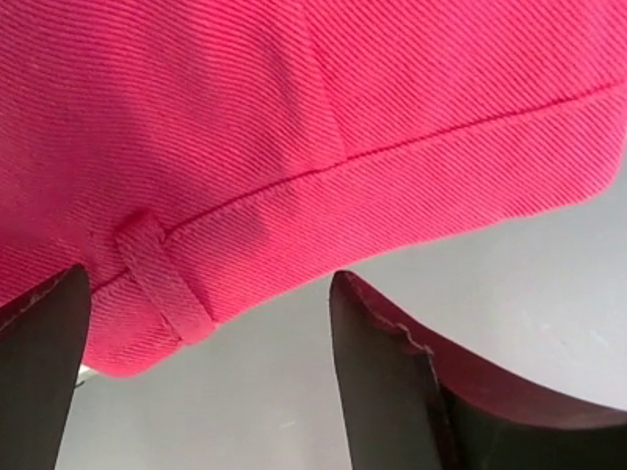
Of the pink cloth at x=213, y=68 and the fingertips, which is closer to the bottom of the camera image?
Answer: the fingertips
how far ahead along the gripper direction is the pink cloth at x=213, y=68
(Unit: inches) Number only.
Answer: 1.1
